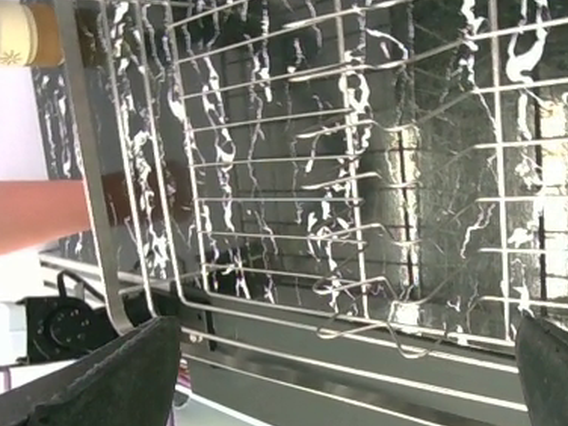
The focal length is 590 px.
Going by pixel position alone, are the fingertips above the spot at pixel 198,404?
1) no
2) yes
2) yes
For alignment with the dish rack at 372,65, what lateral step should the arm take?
16 mm right
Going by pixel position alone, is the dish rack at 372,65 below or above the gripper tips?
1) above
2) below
1) above
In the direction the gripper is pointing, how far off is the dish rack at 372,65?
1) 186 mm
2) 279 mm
2) 279 mm
